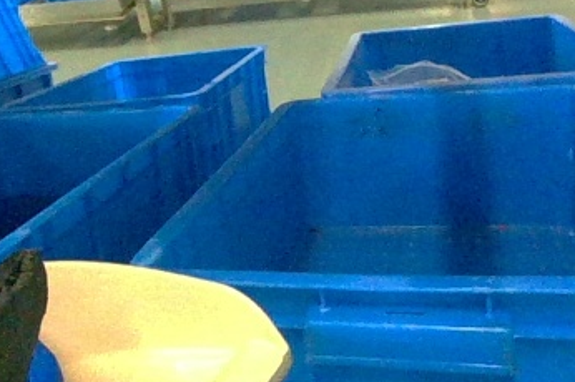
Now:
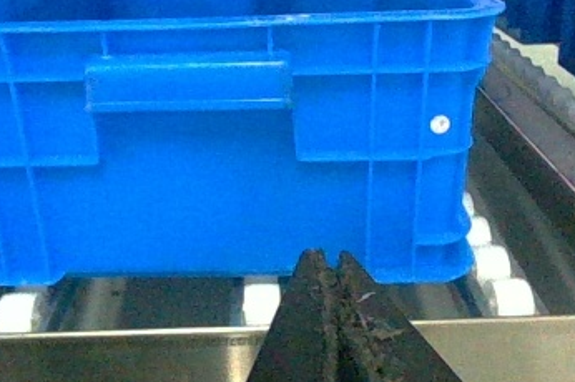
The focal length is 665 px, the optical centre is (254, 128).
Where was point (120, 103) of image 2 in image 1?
[338, 359]
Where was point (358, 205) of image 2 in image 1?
out of view
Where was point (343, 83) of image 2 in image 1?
[568, 347]
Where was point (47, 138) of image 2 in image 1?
hidden
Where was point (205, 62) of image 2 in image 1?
[422, 325]
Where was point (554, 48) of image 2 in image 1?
out of view
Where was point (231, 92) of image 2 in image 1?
[450, 356]
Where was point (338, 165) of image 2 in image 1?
out of view
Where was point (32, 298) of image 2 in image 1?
out of view
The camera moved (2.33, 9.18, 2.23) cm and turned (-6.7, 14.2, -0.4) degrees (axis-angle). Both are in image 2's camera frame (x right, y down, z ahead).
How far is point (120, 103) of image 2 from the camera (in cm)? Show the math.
Same point in image 1: (338, 359)
Lens distortion: small
Corrected for the turn = (338, 359) rotated by (6.7, -14.2, 0.4) degrees = (171, 275)
Disparity in y = 275 − 103 = 172 px
Pixels from centre = 275 − 128 = 147 px
Depth = (focal length × move down − pixels from centre × move ahead) / disparity = (665 × 9.18 − 147 × 2.23) / 172 = (6104.7 − 327.81) / 172 = 5776.89 / 172 = 33.6 cm
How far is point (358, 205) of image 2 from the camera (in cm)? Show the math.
Same point in image 1: out of view, so can't triangulate
Depth by eye ≈ 37.7 cm
